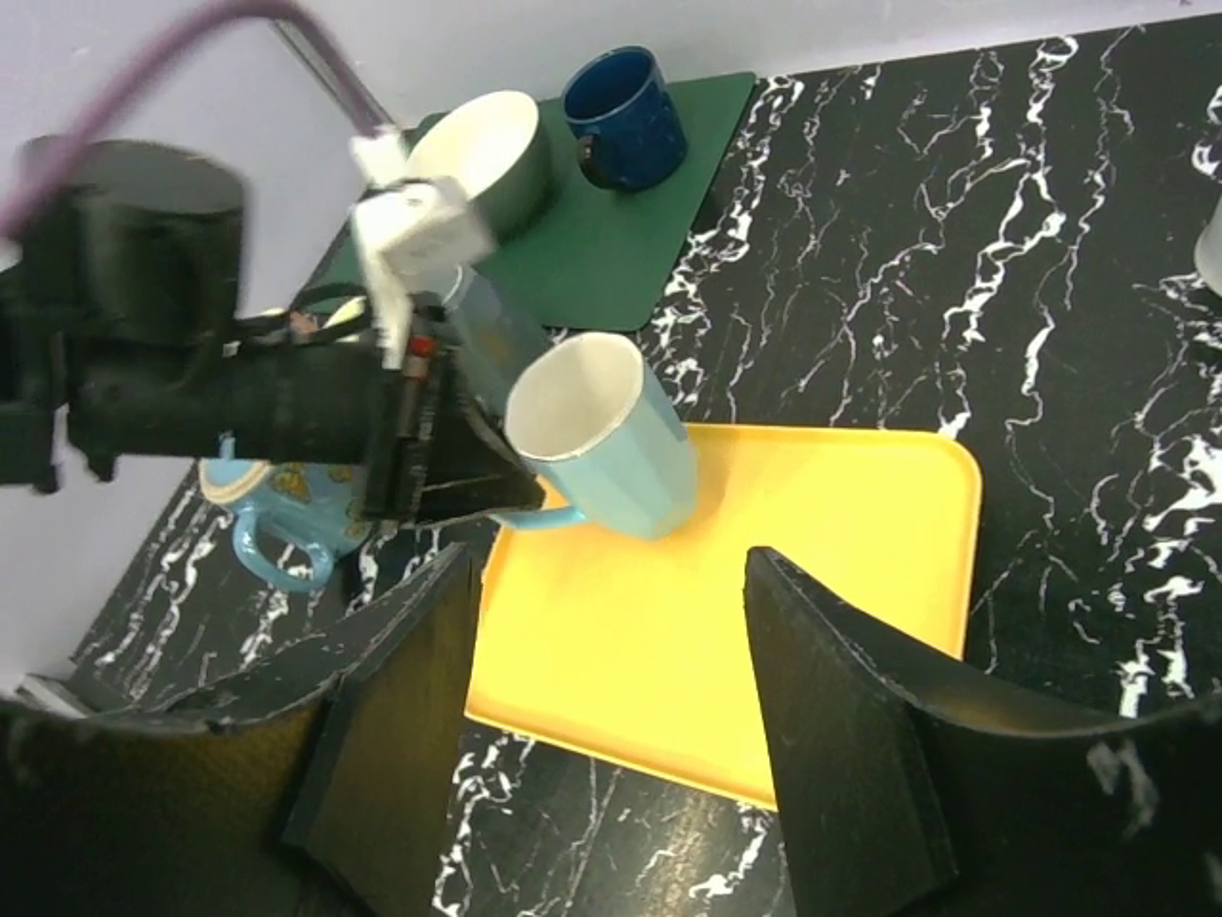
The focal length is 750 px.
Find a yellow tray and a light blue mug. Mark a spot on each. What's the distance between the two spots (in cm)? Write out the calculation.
Yellow tray: pixel (613, 654), depth ≈ 46.2 cm
Light blue mug: pixel (592, 419), depth ≈ 38.9 cm
Gap across the image ≈ 14.1 cm
Depth gap = 46.2 − 38.9 = 7.3 cm
Distance = √(gap across the image² + depth gap²) = √(14.1² + 7.3²) = 15.9 cm
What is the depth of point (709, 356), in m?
0.546
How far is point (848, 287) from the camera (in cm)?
52.1
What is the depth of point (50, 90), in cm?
66.3
